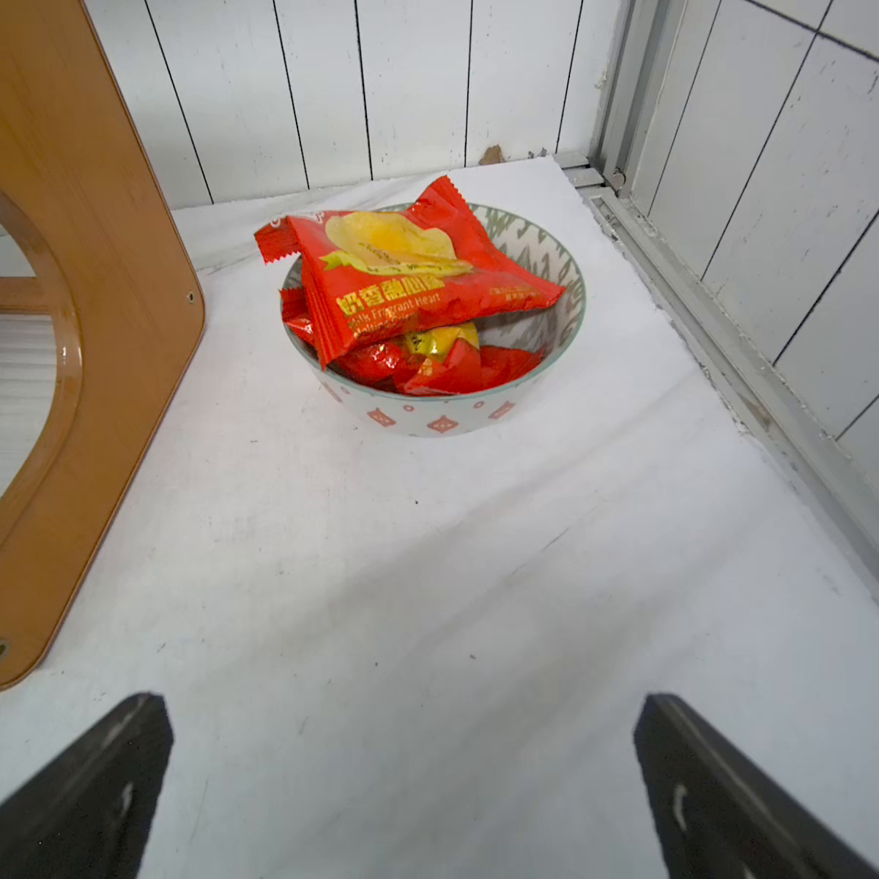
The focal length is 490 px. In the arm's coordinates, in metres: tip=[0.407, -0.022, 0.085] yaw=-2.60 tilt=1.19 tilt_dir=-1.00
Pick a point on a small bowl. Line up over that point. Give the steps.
Small bowl: pixel (536, 331)
Spot straight below the gripper: (419, 784)
Error right in the image ≈ 0.052 m
Error up in the image ≈ 0.144 m
Image right, in the arm's axes = (cos(yaw), sin(yaw)) = (cos(-2.60), sin(-2.60)) = (-0.857, -0.516)
Image up, in the arm's axes = (-sin(yaw), cos(yaw)) = (0.516, -0.857)
Move = error right × image right + error up × image up = 0.052 × (-0.857, -0.516) + 0.144 × (0.516, -0.857) = (0.030, -0.150) m
New position = tip + move = (0.407, -0.022) + (0.030, -0.150) = (0.437, -0.172) m
Distance to move = √(0.030² + (-0.150)²) = 0.153 m
Lined up before the move (within 0.02 m)? 0.153 ≥ 0.02, so no
